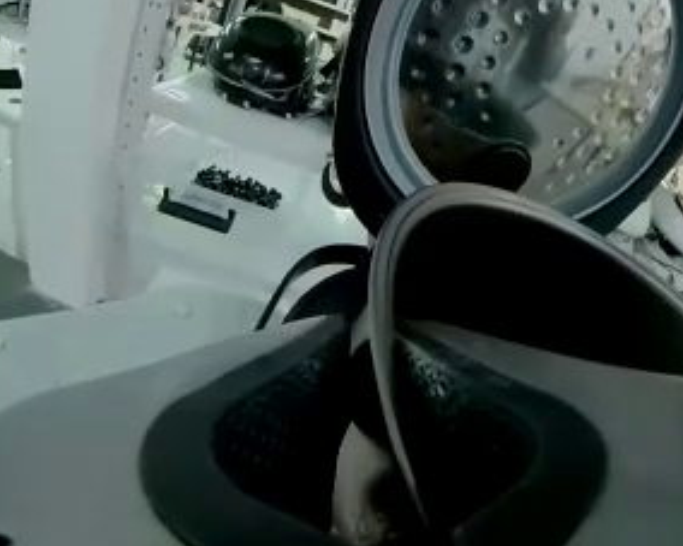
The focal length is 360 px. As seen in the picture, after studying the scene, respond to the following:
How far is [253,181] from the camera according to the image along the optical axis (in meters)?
1.344

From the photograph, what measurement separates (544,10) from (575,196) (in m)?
0.144

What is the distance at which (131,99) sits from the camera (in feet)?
2.428

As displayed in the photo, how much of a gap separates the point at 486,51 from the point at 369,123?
0.260 feet

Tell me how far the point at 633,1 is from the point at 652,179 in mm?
138

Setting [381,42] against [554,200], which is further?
[554,200]

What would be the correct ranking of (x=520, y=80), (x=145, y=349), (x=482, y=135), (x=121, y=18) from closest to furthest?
(x=520, y=80) < (x=482, y=135) < (x=145, y=349) < (x=121, y=18)

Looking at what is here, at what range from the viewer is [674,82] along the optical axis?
17.1cm

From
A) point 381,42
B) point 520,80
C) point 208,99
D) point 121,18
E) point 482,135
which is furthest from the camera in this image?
point 208,99

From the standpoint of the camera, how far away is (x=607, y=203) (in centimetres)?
23.8

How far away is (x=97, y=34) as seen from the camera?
0.551 m

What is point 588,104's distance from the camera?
189 mm

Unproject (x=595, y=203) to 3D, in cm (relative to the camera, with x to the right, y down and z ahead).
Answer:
(19.2, -4.1, 24.0)

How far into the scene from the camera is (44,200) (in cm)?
81.5

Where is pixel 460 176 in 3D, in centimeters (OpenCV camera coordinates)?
(7.8, -5.9, 22.3)

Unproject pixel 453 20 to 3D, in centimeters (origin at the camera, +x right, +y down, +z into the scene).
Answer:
(5.9, -12.6, 14.9)

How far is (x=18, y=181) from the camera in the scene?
40.75 inches

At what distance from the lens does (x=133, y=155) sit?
0.838m

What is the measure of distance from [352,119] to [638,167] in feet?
0.728

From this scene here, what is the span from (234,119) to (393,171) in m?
0.753

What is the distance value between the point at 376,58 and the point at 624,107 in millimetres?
180

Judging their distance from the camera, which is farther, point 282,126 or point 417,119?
point 282,126

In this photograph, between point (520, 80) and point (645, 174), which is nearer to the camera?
point (520, 80)
